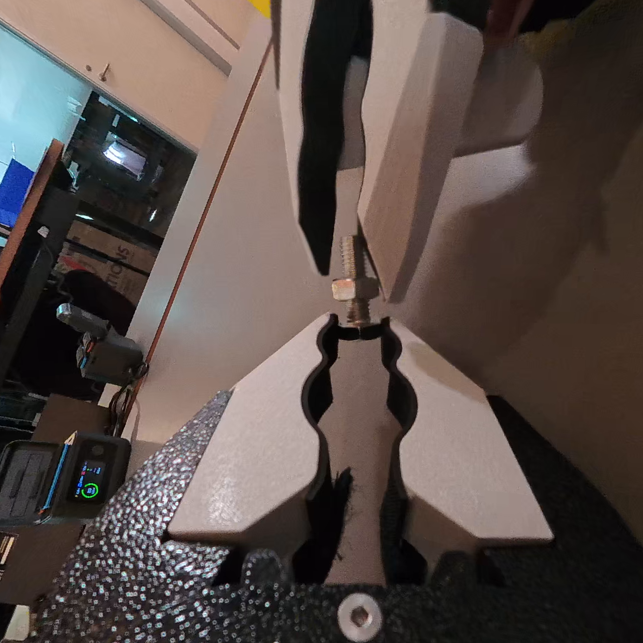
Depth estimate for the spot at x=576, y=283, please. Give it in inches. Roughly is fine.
4 in
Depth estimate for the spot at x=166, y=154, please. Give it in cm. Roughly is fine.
396 cm
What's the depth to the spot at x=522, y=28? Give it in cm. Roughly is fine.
12 cm
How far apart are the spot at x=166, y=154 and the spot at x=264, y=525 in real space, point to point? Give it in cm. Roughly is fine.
445 cm
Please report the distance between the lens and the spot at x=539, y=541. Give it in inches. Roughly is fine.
2 in
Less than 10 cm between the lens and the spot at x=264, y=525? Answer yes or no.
yes
